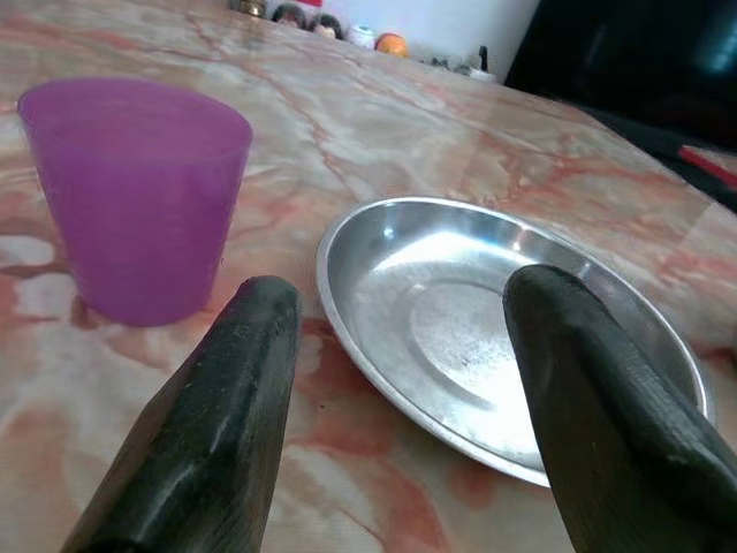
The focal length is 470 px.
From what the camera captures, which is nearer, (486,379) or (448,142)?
(486,379)

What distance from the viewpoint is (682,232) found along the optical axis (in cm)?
49.6

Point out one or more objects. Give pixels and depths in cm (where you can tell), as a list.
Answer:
- plate [495,334]
- cup [136,196]: 15.6 cm

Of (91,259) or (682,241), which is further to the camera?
(682,241)

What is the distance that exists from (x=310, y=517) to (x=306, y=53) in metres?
0.672

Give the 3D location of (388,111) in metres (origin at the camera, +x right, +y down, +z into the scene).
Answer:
(0.018, -0.198, 0.557)

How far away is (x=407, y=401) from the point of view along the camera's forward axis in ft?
0.549

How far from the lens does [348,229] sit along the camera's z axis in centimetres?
25.1

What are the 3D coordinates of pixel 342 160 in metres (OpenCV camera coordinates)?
(-0.026, -0.099, 0.397)

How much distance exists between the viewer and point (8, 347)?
0.176 meters

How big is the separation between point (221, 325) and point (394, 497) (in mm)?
121

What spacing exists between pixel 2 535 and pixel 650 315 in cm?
29.3

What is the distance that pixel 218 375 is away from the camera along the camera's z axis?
6.5cm

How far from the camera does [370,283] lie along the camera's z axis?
252 millimetres

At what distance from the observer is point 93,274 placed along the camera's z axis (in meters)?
0.181

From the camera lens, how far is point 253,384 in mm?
65

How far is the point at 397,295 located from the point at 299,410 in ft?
0.305

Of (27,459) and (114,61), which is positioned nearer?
(27,459)
